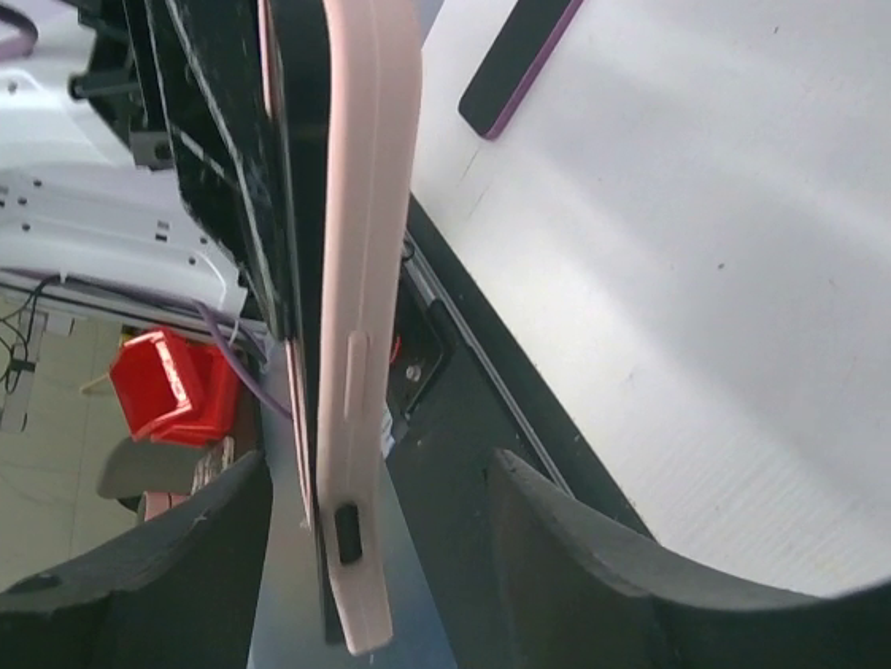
The lateral correction needed for the phone at 536,24 is to the right.
